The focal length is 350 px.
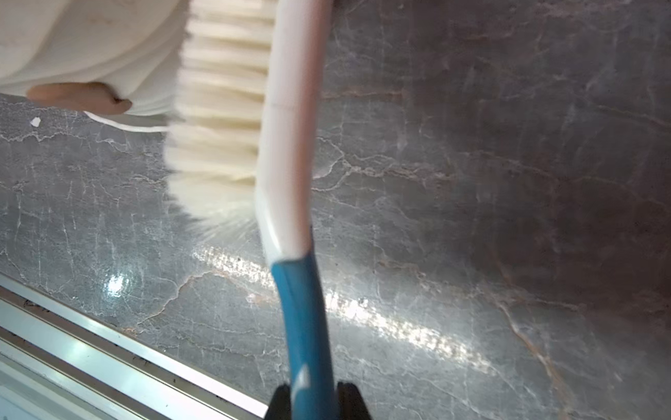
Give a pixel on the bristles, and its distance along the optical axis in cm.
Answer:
(225,65), 8.3 cm

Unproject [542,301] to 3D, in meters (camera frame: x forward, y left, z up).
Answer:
(0.176, -0.100, -0.041)

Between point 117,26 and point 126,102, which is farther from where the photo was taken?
point 126,102

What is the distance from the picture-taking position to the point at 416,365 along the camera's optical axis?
189 millimetres

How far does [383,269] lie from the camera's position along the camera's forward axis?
0.190 metres

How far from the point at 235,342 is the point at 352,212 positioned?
0.105 m

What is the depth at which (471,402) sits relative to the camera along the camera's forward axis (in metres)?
0.185

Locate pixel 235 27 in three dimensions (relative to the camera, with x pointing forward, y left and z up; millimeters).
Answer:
(83, 25, 41)

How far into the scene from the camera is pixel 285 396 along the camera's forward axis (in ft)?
0.286

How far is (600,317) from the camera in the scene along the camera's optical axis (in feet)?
0.563

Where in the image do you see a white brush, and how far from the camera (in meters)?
(290,80), 0.072 meters

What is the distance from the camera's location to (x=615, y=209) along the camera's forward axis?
6.59 inches

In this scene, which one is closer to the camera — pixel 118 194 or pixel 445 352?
pixel 445 352

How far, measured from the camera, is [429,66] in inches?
7.03

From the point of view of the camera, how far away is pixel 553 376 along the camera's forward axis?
0.581ft

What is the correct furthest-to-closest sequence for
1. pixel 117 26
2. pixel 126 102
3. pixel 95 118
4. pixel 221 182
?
pixel 95 118
pixel 126 102
pixel 117 26
pixel 221 182

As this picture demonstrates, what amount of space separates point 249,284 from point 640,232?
0.196m

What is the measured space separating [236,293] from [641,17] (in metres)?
0.236

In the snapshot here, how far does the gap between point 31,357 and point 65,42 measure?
0.257 m
